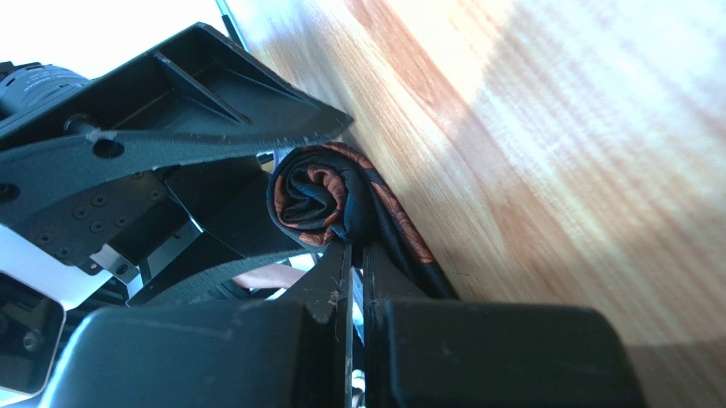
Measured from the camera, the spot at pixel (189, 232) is 20.2 cm away.
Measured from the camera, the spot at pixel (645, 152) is 3.6 cm away.
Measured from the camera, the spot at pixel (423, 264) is 11.3 cm away.
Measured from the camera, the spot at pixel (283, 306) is 3.6 cm away.
